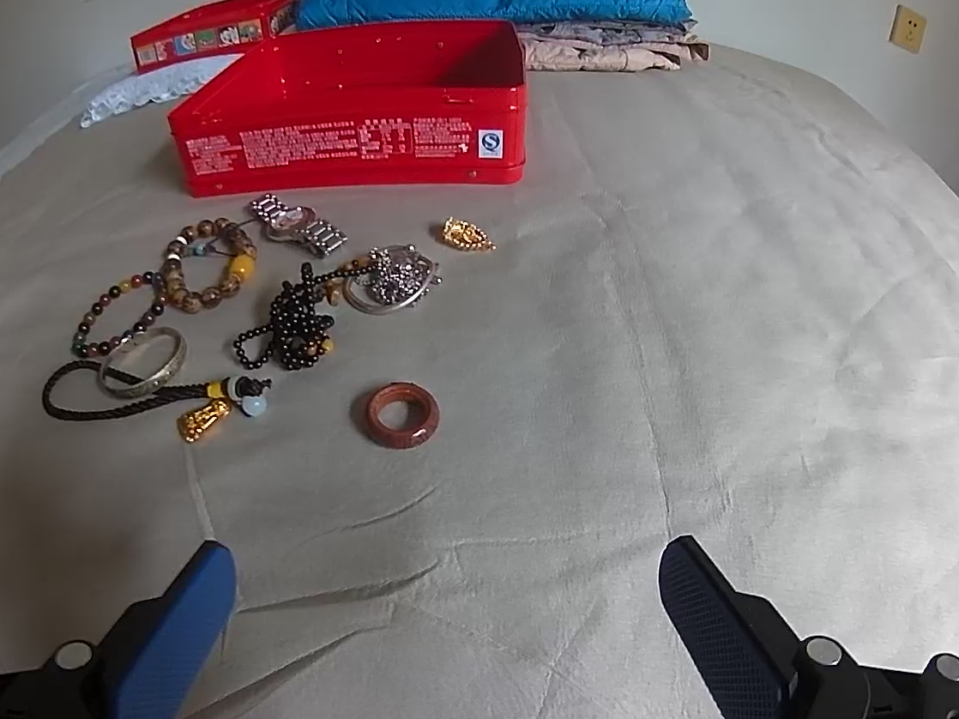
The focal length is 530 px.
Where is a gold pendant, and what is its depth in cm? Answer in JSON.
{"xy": [467, 232], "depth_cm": 28.6}
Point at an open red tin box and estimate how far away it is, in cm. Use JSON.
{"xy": [353, 139], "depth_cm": 30.9}
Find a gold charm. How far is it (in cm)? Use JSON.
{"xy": [204, 422], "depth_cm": 21.2}
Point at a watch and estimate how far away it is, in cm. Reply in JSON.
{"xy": [298, 227], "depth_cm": 29.1}
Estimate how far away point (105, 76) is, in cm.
74.5
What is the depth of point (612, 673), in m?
0.148
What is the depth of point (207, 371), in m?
0.234
